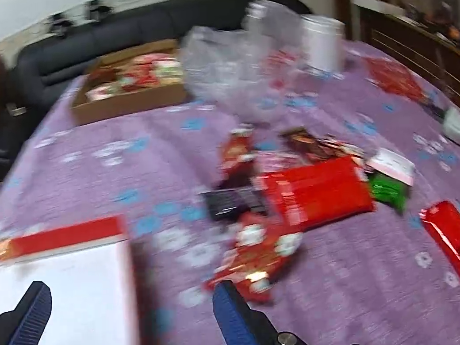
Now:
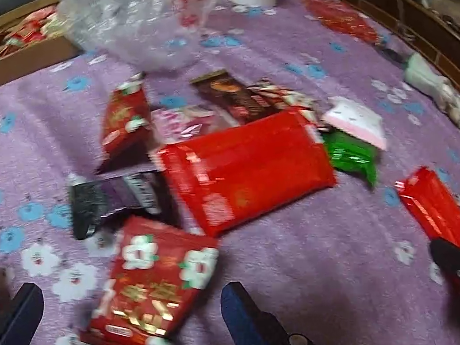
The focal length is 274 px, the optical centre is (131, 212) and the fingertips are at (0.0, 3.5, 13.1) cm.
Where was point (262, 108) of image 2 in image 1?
[327, 155]
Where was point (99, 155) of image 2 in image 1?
[218, 176]
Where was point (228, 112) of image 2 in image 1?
[304, 156]
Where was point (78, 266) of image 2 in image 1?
[203, 245]
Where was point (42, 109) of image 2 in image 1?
[169, 139]
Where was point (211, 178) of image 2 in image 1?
[292, 196]
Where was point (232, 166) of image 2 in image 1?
[306, 190]
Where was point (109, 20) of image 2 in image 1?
[221, 77]
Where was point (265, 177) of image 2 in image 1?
[326, 199]
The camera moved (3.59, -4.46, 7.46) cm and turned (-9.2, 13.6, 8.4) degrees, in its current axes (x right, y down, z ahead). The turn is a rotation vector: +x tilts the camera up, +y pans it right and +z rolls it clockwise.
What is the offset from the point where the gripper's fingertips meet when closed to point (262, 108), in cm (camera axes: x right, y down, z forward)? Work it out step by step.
Match in image 1: (327, 155)
Lens distortion: too large to triangulate
Depth ≈ 17.2 cm
Right of the camera ≈ 9.5 cm
Down from the camera ≈ -7.6 cm
Offset = (right, down, depth) - fingertips = (9.5, -7.6, 17.2) - (0.0, 3.5, 13.1) = (9.5, -11.1, 4.1) cm
Between the fingers? no
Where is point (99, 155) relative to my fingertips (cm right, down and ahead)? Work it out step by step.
Match in image 1: (218, 176)
Lens distortion: too large to triangulate
Depth ≈ 19.3 cm
Right of the camera = (x - centre x) × depth / focal length = (99 - 131) × 19.3 / 274 = -2.3 cm
Down from the camera = (y - centre y) × depth / focal length = (155 - 212) × 19.3 / 274 = -4.0 cm
Offset = (right, down, depth) - fingertips = (-2.3, -4.0, 19.3) - (0.0, 3.5, 13.1) = (-2.3, -7.5, 6.2) cm
Between the fingers? no
